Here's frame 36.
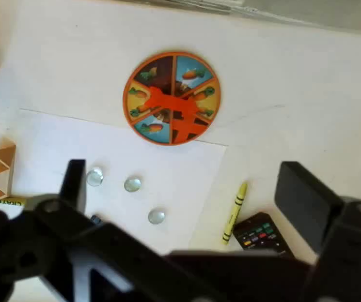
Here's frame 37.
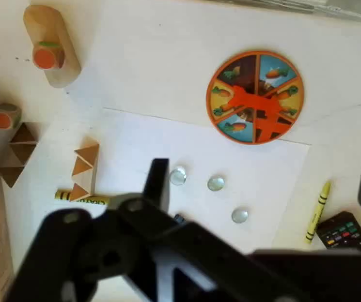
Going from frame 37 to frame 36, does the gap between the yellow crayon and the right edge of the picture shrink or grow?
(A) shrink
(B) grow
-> B
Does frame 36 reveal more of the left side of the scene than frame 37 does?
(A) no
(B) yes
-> A
